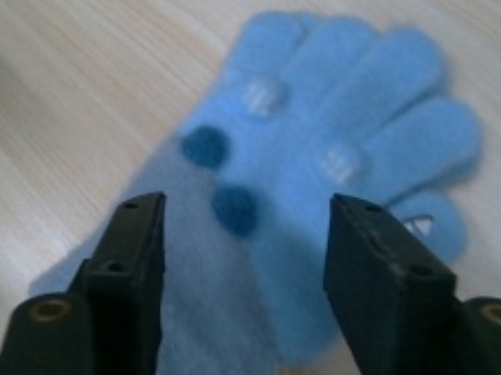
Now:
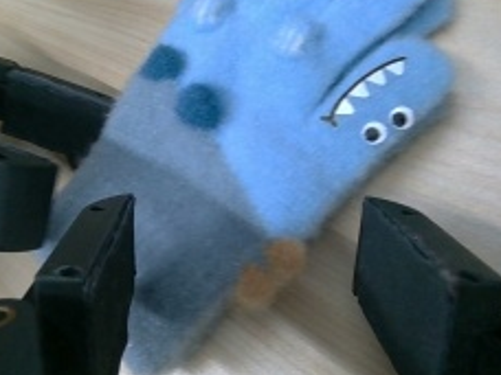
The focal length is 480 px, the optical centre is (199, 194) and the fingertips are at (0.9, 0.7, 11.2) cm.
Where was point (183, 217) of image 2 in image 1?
[202, 320]
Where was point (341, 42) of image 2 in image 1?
[382, 183]
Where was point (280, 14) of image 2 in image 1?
[331, 129]
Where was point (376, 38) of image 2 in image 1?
[413, 187]
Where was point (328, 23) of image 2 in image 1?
[374, 155]
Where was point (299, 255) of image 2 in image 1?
out of view
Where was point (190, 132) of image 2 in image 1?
[221, 230]
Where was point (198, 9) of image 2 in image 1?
[253, 98]
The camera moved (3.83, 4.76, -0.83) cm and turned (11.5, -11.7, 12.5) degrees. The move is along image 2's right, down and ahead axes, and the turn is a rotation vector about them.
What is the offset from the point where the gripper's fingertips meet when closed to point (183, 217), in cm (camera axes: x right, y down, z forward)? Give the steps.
Match in image 1: (202, 320)
Lens distortion: small
Corrected for the turn = (202, 320) rotated by (-11.5, 11.7, -12.5) degrees = (347, 420)
Parallax in y = 420 - 217 = 203 px
Pixels from centre = 420 - 194 = 226 px
Depth = (focal length * move down - pixels from centre * move ahead) / parallax = (480 * 4.76 - 226 * (-0.83)) / 203 = (2284.8 - (-187.58)) / 203 = 2472.38 / 203 = 12.2 cm
Right of the camera = (x - centre x) * depth / focal length = (183 - 199) * 12.2 / 480 = -0.4 cm
Down from the camera = (y - centre y) * depth / focal length = (217 - 194) * 12.2 / 480 = 0.6 cm
From the fingertips = (right, down, depth) - fingertips = (-0.4, 0.6, 12.2) - (0.9, 0.7, 11.2) = (-1.3, -0.1, 1.0) cm
Would the fingertips close on that exact spot? maybe
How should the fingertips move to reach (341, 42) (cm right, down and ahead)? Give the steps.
Match in image 1: (382, 183)
Lens distortion: small
Corrected for the turn = (382, 183) rotated by (-11.5, 11.7, -12.5) degrees = (510, 228)
Parallax in y = 228 - 42 = 186 px
Pixels from centre = 228 - 194 = 34 px
Depth = (focal length * move down - pixels from centre * move ahead) / parallax = (480 * 4.76 - 34 * (-0.83)) / 186 = (2284.8 - (-28.22)) / 186 = 2313.02 / 186 = 12.4 cm
Right of the camera = (x - centre x) * depth / focal length = (341 - 199) * 12.4 / 480 = 3.7 cm
Down from the camera = (y - centre y) * depth / focal length = (42 - 194) * 12.4 / 480 = -3.9 cm
From the fingertips = (right, down, depth) - fingertips = (3.7, -3.9, 12.4) - (0.9, 0.7, 11.2) = (2.8, -4.6, 1.2) cm
Would the fingertips close on that exact spot? no
